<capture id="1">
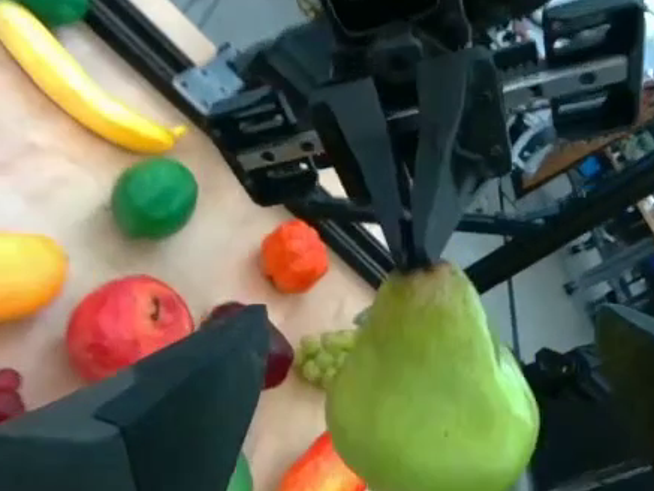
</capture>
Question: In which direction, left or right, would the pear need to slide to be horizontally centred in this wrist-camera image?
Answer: left

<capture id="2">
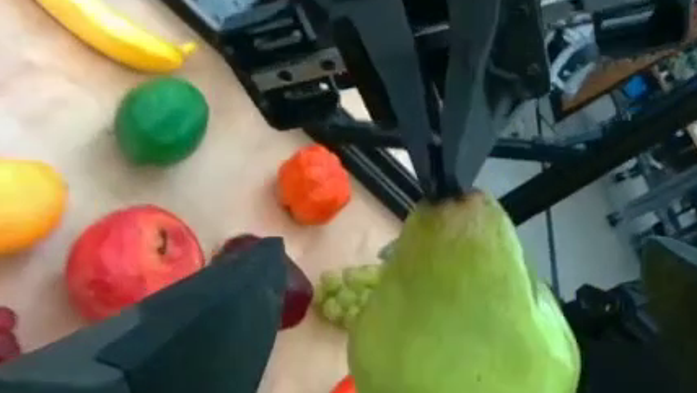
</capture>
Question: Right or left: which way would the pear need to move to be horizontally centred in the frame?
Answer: left

